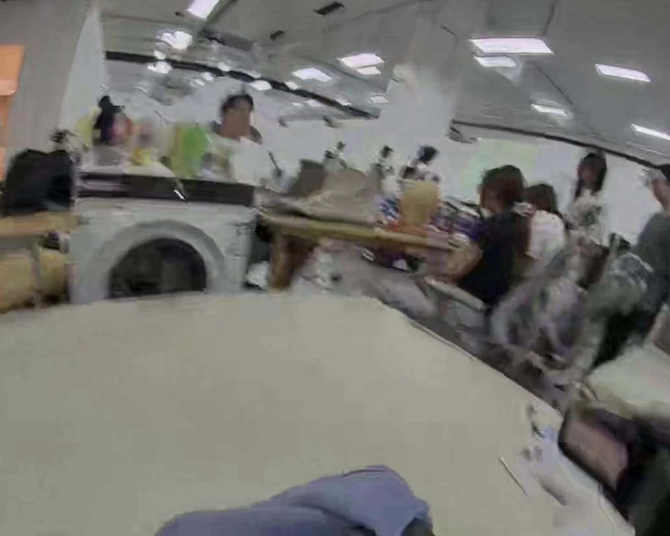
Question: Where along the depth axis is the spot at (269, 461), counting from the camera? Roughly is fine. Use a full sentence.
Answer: The spot at (269, 461) appears at a camera distance of 0.4 metres.

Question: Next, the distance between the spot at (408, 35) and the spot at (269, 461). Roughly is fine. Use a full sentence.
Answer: Taking depth into account, the spot at (408, 35) and the spot at (269, 461) are 7.8 metres apart.

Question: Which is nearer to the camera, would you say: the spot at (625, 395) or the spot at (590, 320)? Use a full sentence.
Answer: In the comparison between the spot at (625, 395) and the spot at (590, 320), the closer to the camera is the spot at (625, 395).

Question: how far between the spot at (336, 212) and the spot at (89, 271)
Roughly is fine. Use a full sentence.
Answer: The segment joining the spot at (336, 212) and the spot at (89, 271) has a length of 0.9 metres.

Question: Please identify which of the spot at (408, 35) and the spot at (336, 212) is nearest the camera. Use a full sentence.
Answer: Comparing how far the spot at (408, 35) and the spot at (336, 212) are from the camera, the nearer is the spot at (336, 212).

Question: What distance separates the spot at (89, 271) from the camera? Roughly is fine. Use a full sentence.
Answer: The spot at (89, 271) appears at a camera distance of 1.0 metres.

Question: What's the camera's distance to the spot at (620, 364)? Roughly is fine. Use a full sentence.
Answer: The spot at (620, 364) has a depth from the camera of 1.6 metres.

